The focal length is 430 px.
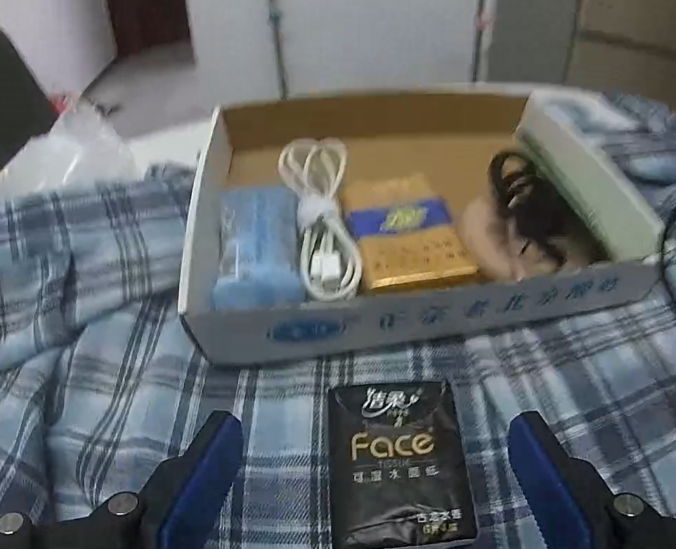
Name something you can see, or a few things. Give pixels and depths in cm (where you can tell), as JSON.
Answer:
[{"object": "yellow packet", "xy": [412, 243], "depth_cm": 20.7}, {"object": "box", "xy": [426, 313], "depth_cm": 17.4}, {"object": "blue tissue pack", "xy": [257, 243], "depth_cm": 19.6}, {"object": "white cable", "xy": [320, 222]}, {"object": "blue plaid shirt", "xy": [25, 390], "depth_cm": 16.1}]

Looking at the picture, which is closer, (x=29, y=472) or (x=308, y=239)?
(x=29, y=472)

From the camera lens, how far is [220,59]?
117.3cm

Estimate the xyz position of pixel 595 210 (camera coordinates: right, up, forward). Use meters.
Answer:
(0.164, 0.044, 0.240)

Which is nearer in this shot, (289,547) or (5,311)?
(289,547)

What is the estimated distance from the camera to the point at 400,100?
0.960 feet

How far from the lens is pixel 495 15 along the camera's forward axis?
115.6cm

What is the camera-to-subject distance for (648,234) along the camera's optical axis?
193 millimetres

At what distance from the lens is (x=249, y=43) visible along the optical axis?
115.1 centimetres

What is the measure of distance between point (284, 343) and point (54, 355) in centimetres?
12.1

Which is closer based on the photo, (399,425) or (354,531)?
(354,531)

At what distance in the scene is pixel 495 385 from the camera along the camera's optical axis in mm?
174

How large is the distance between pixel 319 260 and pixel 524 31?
1.19 m

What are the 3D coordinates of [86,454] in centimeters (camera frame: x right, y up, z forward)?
(-10.9, -7.4, 15.0)

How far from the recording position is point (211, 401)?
17.8cm

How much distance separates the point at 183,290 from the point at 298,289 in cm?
5.1

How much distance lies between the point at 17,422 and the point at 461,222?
259 millimetres

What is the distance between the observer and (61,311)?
0.18m
